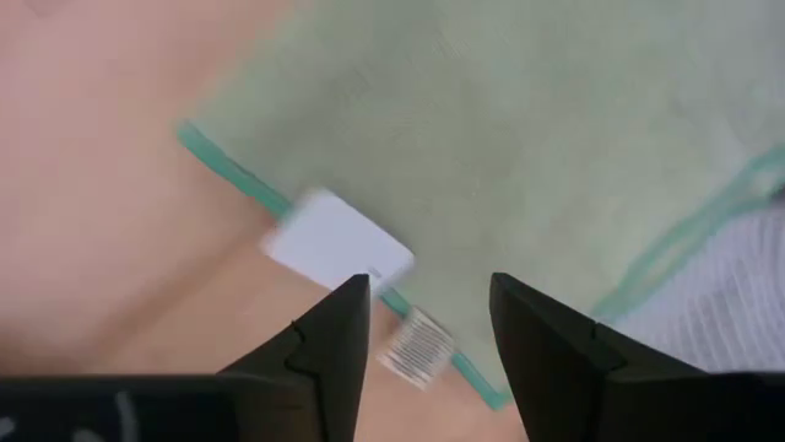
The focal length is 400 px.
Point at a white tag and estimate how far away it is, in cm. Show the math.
Location: (328, 243)
Opposite edges: (316, 282), (363, 216)
Size in pixels = √((363 - 316)² + (282 - 216)²) = 81 px
Real size ≈ 3.2 cm
Distance from the camera = focal length × real size / size in pixels = 400 × 3.2 / 81 = 15.8 cm
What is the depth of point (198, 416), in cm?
3.6
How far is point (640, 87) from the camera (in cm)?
16.5
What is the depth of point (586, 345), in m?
0.066
